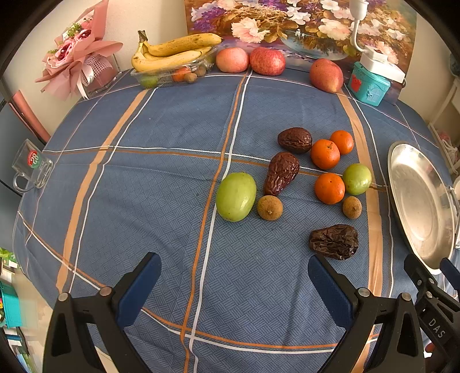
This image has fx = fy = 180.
Q: For a robot that picked up the teal box near 361,82, which way would it carry it to reach the big green fruit near 235,197, left or right in the frame?
[A] right [B] left
A: B
Q: Is the 47 millimeters opening of the gripper wide enough for the big green fruit near 235,197?
[A] No [B] Yes
A: B
Q: compared to the teal box near 361,82, is the big green fruit near 235,197 farther from or closer to the camera?
[A] closer [B] farther
A: A
Q: From what you can see on screen, is the big green fruit near 235,197 up or down from the teal box near 361,82?
[A] up [B] down
A: B
